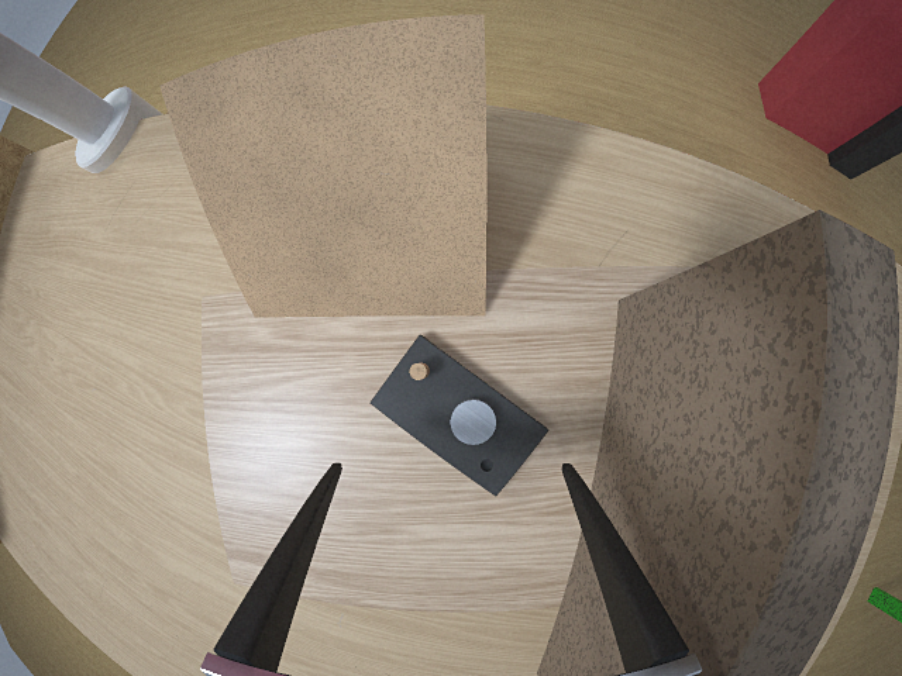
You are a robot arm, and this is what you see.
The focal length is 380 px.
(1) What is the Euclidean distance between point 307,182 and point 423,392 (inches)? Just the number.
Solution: 4.5
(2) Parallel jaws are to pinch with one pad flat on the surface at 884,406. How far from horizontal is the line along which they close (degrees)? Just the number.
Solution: 90
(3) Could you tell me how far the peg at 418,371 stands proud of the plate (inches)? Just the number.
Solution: 0.5
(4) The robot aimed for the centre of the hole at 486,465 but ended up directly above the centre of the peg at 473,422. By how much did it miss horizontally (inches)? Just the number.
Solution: 1.0
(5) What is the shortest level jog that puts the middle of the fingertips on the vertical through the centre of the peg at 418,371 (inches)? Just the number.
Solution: 1.7
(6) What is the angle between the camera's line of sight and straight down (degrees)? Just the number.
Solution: 5
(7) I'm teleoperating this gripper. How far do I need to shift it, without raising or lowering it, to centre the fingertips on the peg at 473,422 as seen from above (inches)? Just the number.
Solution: 0.6
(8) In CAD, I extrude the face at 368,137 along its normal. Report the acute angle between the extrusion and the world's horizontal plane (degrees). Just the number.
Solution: 39
